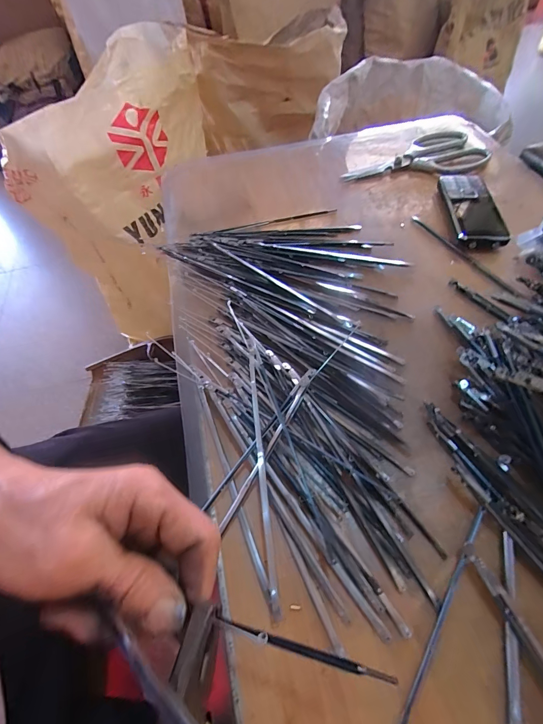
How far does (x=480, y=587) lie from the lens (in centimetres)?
20.6

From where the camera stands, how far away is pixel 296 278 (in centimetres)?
35.1

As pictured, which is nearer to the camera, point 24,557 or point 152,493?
point 24,557

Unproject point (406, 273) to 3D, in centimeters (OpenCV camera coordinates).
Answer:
(14.1, -9.3, 35.1)

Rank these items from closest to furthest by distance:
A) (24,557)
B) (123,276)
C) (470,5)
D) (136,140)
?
1. (24,557)
2. (136,140)
3. (123,276)
4. (470,5)

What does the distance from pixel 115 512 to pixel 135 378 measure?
2.785ft

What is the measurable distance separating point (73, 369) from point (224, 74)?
1.01 m

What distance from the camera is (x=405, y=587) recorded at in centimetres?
20.7

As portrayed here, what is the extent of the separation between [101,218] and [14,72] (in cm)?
189.4

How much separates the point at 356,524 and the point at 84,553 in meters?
0.16

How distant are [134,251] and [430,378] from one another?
69.0cm

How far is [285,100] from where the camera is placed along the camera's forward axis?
2.506 feet

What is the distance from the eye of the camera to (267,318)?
1.059ft

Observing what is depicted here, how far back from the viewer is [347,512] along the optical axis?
23.0 centimetres

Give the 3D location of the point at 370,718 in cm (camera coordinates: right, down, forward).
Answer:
(5.2, 18.7, 17.5)

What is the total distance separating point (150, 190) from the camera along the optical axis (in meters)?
0.69

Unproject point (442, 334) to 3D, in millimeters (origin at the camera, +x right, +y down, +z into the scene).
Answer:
(157, -26, 308)

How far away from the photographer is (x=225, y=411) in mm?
265

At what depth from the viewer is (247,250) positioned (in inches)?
14.62

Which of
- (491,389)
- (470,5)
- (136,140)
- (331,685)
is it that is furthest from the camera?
(470,5)

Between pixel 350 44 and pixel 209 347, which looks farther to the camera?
pixel 350 44

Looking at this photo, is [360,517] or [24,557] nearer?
[24,557]

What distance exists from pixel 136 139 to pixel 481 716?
82.9 cm
